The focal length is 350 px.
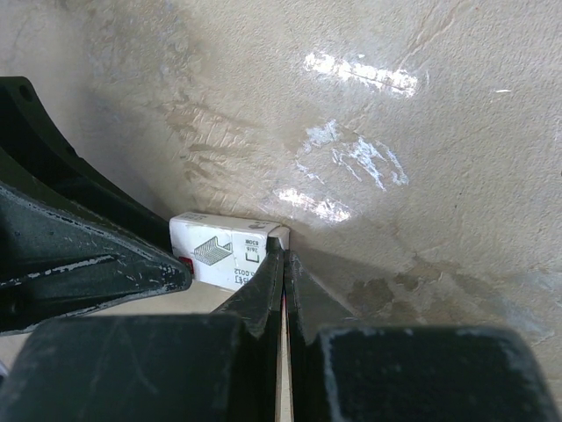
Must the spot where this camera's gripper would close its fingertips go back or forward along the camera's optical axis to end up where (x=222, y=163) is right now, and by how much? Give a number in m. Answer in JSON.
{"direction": "forward", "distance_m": 0.020}

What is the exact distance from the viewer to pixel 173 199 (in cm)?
19.3

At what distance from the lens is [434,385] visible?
30 mm

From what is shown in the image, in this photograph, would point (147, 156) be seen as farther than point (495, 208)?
Yes

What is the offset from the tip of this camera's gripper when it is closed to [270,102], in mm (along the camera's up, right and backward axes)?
(67, -6, 0)

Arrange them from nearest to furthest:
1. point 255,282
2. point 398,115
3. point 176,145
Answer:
1. point 255,282
2. point 398,115
3. point 176,145

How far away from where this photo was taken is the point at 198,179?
0.591ft

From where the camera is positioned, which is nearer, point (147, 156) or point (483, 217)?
point (483, 217)

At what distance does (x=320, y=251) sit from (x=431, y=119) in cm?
6.9

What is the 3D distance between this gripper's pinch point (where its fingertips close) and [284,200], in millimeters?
26

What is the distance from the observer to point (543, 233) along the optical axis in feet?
0.356

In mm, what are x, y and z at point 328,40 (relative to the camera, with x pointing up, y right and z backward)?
(67, 16, -131)

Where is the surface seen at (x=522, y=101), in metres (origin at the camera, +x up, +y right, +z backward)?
(0.035, 0.072, -0.105)

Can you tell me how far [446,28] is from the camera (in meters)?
0.111

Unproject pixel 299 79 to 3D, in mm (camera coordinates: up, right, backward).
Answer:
(56, 5, -141)

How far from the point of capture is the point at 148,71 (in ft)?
0.601

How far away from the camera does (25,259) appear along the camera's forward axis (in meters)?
0.144

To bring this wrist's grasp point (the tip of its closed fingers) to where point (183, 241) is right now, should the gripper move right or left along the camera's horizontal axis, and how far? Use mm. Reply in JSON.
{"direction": "left", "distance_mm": 49}

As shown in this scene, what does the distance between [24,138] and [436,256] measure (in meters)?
0.183

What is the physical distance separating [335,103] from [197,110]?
7.4 centimetres

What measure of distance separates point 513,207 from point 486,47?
51 mm

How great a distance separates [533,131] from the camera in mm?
105

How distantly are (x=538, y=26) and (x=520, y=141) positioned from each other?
3.3cm

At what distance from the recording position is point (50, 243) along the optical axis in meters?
0.143

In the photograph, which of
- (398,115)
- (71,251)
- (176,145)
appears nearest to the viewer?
(398,115)

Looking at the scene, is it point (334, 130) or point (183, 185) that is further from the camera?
point (183, 185)

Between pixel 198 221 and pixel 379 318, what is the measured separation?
0.303 ft
